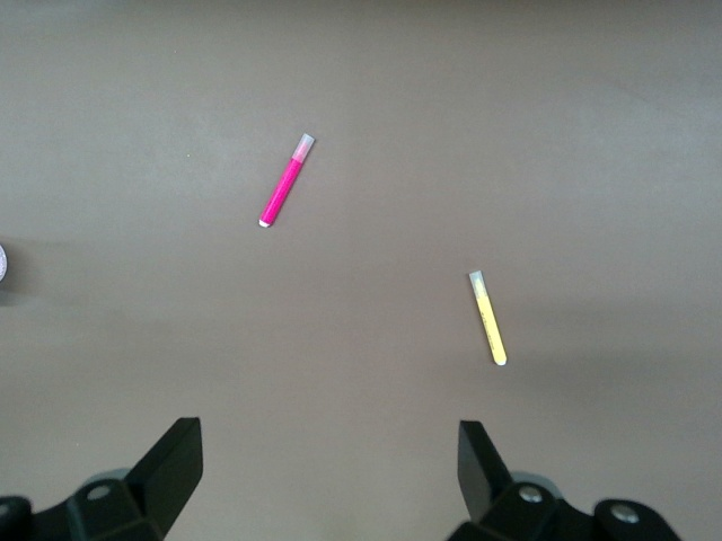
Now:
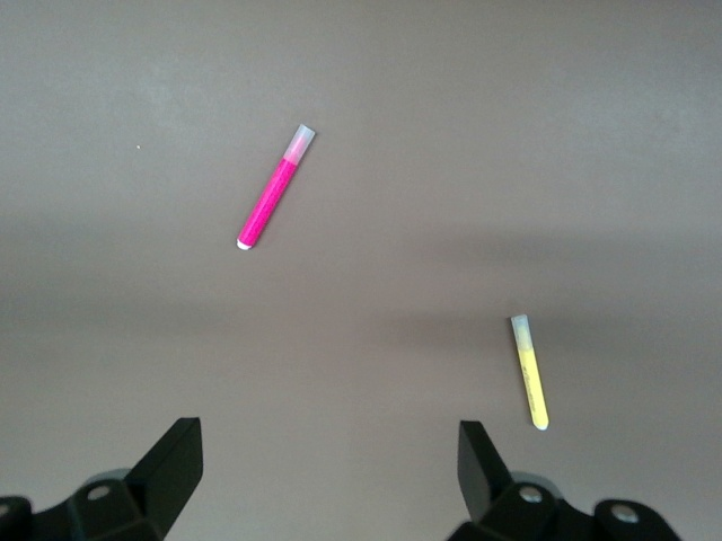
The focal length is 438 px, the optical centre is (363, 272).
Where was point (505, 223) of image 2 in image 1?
[458, 200]
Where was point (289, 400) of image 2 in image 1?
[299, 347]
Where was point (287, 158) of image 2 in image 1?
[294, 158]
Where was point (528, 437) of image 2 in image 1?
[490, 374]
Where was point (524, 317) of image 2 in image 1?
[478, 272]
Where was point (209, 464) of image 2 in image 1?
[237, 404]
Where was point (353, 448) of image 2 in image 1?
[351, 387]
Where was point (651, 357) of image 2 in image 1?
[584, 303]
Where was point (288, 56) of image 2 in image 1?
[294, 87]
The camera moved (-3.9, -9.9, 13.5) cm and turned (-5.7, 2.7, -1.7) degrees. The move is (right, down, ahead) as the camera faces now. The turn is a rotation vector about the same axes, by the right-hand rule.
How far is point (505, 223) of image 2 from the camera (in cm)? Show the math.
Same point in image 1: (458, 200)
Lens distortion: small
Without the rotation = (458, 200) rotated by (5.7, -2.7, 1.7) degrees = (441, 158)
Shift in y = 158 - 223 = -65 px
Pixels from centre = 158 - 272 = -114 px
Depth = (focal length × move down - pixels from centre × move ahead) / shift = (438 × (-9.9) - (-114) × 13.5) / (-65) = (-4336.2 - (-1539)) / (-65) = -2797.2 / (-65) = 43.0 cm
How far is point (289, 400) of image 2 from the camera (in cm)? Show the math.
Same point in image 1: (299, 347)
Lens distortion: small
Without the rotation = (299, 347) rotated by (5.7, -2.7, 1.7) degrees = (277, 301)
Shift in y = 301 - 400 = -99 px
Pixels from centre = 301 - 272 = 29 px
Depth = (focal length × move down - pixels from centre × move ahead) / shift = (438 × (-9.9) - 29 × 13.5) / (-99) = (-4336.2 - 391.5) / (-99) = -4727.7 / (-99) = 47.8 cm
